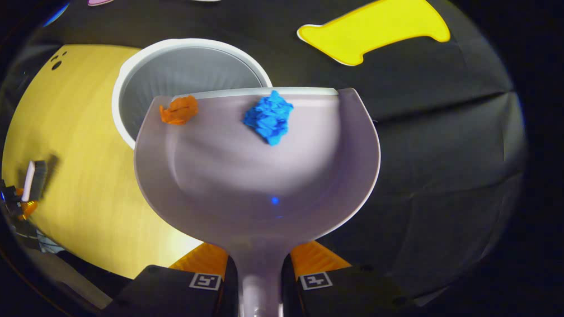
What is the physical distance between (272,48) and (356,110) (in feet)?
1.052

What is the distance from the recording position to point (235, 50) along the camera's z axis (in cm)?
25.4

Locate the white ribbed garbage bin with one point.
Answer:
(179, 75)

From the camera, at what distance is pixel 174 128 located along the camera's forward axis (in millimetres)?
157

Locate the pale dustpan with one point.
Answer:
(257, 181)

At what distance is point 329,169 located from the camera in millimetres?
164

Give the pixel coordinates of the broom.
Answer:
(32, 178)

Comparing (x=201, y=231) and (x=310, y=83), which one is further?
(x=310, y=83)

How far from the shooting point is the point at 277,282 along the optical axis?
0.081 meters

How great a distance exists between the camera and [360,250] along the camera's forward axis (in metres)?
0.599

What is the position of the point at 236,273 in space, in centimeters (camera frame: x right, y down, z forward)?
(-2.2, 7.3, 7.8)

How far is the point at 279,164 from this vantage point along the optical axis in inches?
6.47

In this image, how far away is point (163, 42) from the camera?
18.4cm

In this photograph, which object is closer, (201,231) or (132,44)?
(201,231)

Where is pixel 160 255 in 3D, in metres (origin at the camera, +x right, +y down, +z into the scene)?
(-0.278, 0.273, 0.294)

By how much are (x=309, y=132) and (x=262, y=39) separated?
12.81 inches

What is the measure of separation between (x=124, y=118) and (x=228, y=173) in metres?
0.163

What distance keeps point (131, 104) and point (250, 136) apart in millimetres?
197

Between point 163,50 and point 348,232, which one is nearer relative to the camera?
point 163,50

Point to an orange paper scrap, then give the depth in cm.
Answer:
(179, 110), 15.1 cm

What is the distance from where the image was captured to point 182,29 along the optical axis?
28.4 cm

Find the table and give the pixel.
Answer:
[78,170]
